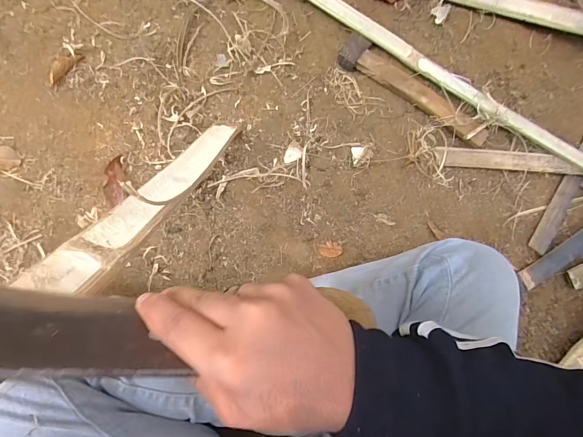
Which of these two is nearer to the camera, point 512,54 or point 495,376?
point 495,376

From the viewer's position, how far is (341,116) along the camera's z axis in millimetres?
568

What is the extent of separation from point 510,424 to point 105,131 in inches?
23.00

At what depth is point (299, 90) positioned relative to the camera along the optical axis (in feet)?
1.858

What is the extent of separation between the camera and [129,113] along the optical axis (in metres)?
0.543

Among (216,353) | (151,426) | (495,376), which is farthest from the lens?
(151,426)

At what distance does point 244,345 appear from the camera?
0.176 meters

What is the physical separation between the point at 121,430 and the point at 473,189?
0.583 meters

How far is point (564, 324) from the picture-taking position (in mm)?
588

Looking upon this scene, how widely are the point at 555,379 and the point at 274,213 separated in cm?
39.5

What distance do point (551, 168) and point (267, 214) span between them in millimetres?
475

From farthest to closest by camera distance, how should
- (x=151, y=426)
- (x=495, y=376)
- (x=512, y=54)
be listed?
(x=512, y=54), (x=151, y=426), (x=495, y=376)

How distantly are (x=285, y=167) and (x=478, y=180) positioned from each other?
0.326 m

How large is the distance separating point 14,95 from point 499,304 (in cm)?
71.2

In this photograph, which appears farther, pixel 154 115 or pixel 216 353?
pixel 154 115

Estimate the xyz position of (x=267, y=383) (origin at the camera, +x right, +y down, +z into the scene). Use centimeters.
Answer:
(-1.2, 8.1, 17.5)

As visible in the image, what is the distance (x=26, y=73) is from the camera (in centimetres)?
53.0

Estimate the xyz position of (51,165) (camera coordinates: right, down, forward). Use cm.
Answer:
(-35.8, -7.8, 53.0)

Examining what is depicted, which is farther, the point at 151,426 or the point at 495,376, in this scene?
the point at 151,426

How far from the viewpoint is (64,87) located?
534mm

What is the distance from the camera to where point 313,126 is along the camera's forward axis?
567 millimetres

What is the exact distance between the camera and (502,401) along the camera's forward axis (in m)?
0.207

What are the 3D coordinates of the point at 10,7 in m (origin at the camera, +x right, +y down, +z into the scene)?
(-0.426, -0.319, 0.538)
